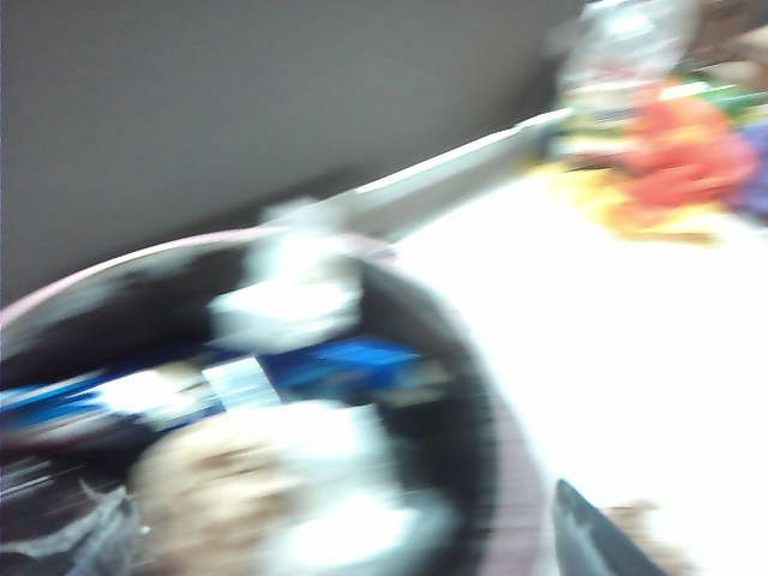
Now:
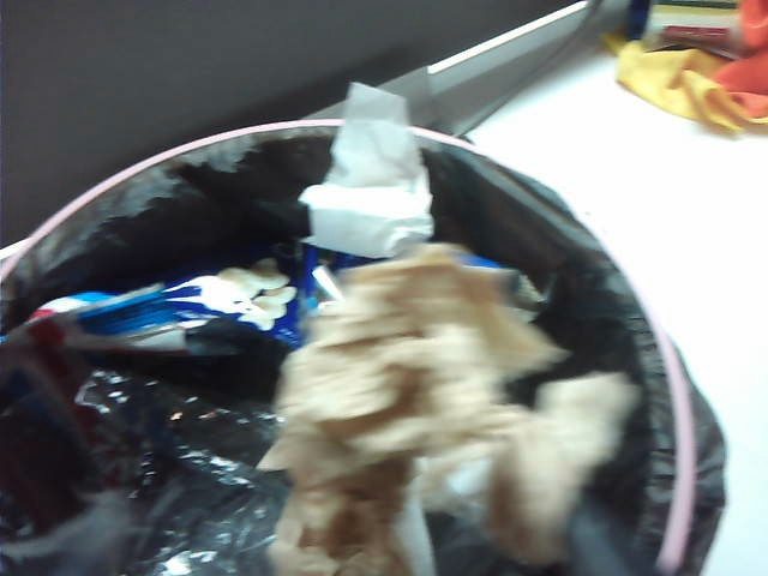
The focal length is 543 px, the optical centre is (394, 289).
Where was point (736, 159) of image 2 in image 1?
[645, 262]
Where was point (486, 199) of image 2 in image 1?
[390, 299]
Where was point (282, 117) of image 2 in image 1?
[236, 226]
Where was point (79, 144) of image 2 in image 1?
[38, 252]
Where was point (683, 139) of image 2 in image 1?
[598, 246]
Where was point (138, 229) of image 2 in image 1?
[79, 328]
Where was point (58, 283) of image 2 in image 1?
[1, 377]
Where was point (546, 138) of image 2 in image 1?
[478, 245]
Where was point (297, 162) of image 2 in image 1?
[226, 270]
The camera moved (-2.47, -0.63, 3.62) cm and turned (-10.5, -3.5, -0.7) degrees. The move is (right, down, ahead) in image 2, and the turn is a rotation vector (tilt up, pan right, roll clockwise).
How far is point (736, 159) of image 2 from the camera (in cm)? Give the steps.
Same point in image 1: (645, 262)
Lens distortion: small
Without the rotation = (645, 262) rotated by (10.5, 3.5, 0.7) degrees = (695, 161)
Shift in x = 695 - 736 = -41 px
Pixels from centre = 695 - 394 = 301 px
Depth = (focal length * move right - pixels from centre * move ahead) / shift = (543 * (-2.47) - 301 * 3.62) / (-41) = (-1341.21 - 1089.62) / (-41) = -2430.83 / (-41) = 59.3 cm
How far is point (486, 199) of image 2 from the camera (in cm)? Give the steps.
Same point in image 1: (390, 299)
Lens distortion: small
Without the rotation = (390, 299) rotated by (10.5, 3.5, 0.7) degrees = (424, 199)
Shift in x = 424 - 486 = -62 px
Pixels from centre = 424 - 394 = 30 px
Depth = (focal length * move right - pixels from centre * move ahead) / shift = (543 * (-2.47) - 30 * 3.62) / (-62) = (-1341.21 - 108.6) / (-62) = -1449.81 / (-62) = 23.4 cm
